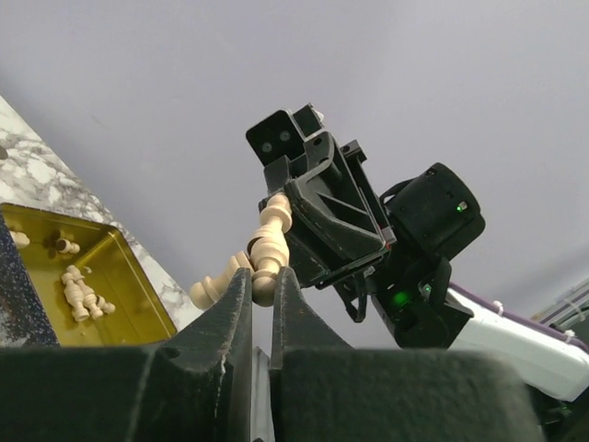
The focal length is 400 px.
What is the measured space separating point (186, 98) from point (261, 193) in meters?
0.195

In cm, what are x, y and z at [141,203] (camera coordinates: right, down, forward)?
(-26.2, -2.9, 67.4)

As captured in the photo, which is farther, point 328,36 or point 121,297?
point 328,36

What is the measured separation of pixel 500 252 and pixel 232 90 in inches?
21.49

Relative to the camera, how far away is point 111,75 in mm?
621

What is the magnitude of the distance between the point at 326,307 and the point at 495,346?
1.276 ft

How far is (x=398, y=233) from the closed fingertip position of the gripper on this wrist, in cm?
21.4

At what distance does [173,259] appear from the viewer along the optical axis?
695 mm

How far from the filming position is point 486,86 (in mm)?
646

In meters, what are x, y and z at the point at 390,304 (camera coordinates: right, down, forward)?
(0.084, 0.073, 0.349)

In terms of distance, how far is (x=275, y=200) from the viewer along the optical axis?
0.617ft

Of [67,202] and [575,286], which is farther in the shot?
[575,286]

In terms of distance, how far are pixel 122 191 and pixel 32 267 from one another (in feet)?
0.881

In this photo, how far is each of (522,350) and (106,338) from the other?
0.436m

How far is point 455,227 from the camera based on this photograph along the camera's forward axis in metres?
0.329

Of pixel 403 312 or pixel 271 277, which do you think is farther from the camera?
pixel 403 312

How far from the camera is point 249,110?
0.646 m

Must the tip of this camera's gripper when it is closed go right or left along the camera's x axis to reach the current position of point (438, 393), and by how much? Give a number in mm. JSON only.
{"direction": "right", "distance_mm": 22}

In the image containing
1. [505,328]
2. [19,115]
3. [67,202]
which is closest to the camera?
[505,328]

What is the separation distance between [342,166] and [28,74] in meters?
0.594

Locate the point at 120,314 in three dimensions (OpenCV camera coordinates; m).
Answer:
(-0.214, 0.114, 0.480)

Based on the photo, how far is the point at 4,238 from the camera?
0.340m

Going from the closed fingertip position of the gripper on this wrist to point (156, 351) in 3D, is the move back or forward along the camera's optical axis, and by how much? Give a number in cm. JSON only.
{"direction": "back", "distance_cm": 11.4}

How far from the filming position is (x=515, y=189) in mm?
693

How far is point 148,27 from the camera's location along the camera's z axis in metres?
0.606

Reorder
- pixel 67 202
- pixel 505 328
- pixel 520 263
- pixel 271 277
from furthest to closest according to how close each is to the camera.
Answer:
pixel 520 263, pixel 67 202, pixel 505 328, pixel 271 277

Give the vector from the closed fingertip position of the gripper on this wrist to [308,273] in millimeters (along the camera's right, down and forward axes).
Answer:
(19, 12, 96)
